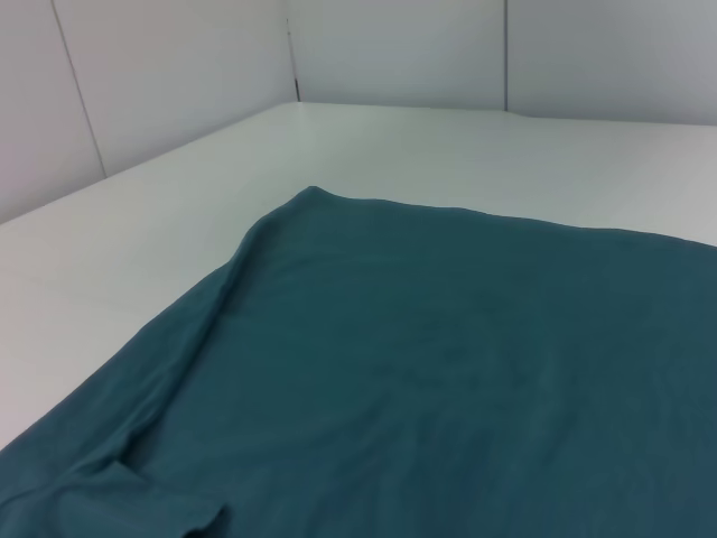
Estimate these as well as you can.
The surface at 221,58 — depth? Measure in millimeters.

1001 mm

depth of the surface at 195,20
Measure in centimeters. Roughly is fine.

95 cm

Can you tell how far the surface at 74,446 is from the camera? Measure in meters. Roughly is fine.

0.40 m

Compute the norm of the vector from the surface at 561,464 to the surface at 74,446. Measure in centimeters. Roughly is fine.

27 cm

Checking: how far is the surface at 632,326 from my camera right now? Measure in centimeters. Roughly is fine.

44 cm

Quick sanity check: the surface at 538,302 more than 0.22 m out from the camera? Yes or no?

yes

